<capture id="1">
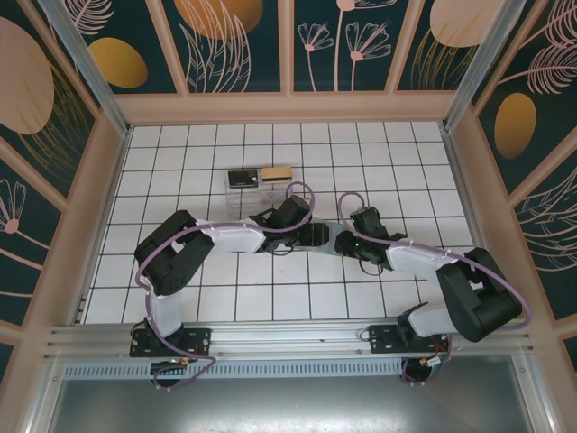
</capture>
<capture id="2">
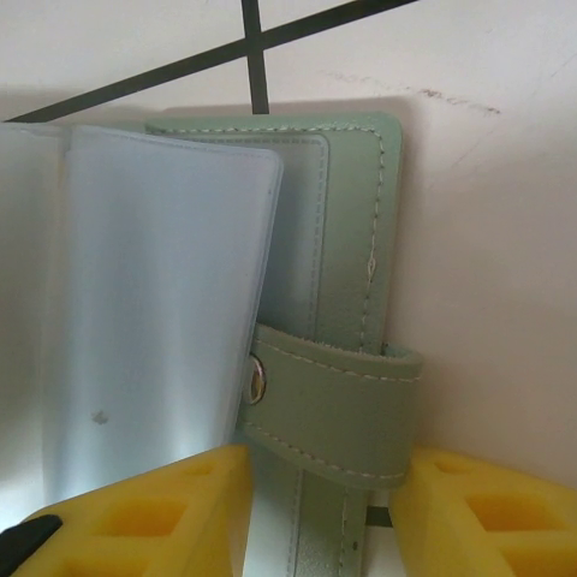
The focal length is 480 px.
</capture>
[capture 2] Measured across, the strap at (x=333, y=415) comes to 0.03 m.
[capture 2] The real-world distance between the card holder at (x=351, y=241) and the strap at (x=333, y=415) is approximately 0.03 m.
